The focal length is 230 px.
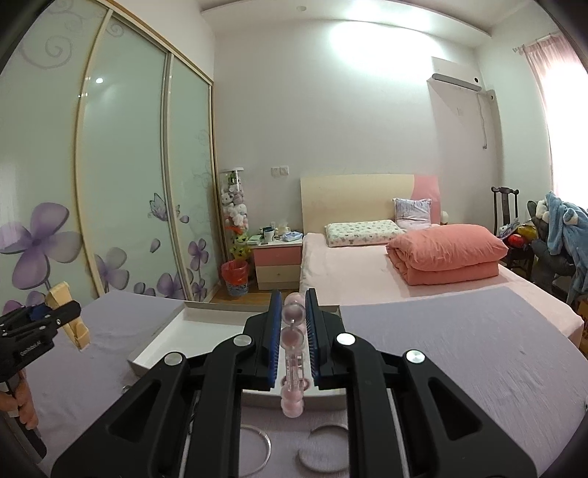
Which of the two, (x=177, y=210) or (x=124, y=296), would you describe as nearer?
(x=124, y=296)

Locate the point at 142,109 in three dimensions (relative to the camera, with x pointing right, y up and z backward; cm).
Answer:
(-99.2, 84.9, -106.1)

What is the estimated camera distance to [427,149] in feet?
6.541

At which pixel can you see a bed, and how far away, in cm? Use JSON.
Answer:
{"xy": [368, 264], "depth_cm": 142.8}

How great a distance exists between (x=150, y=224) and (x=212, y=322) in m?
1.168

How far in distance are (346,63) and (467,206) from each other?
6.959 ft

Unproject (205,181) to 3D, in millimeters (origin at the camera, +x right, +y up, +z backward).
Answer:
(-853, 554, -2029)

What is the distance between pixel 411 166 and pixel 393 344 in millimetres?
2243

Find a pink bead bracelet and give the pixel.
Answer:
(293, 364)

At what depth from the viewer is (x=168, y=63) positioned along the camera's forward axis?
1.168 meters

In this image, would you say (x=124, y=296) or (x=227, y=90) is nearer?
(x=124, y=296)

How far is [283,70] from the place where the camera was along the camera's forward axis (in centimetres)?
193.4

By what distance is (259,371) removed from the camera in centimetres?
6.4

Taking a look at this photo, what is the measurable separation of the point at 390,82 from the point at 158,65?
2.235m

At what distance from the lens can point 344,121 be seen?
2024 mm

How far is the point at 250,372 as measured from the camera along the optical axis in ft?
0.208

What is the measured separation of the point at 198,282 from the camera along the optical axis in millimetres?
1799

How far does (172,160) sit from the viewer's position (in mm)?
1463

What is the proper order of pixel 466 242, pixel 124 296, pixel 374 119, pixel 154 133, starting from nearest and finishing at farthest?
1. pixel 124 296
2. pixel 466 242
3. pixel 154 133
4. pixel 374 119
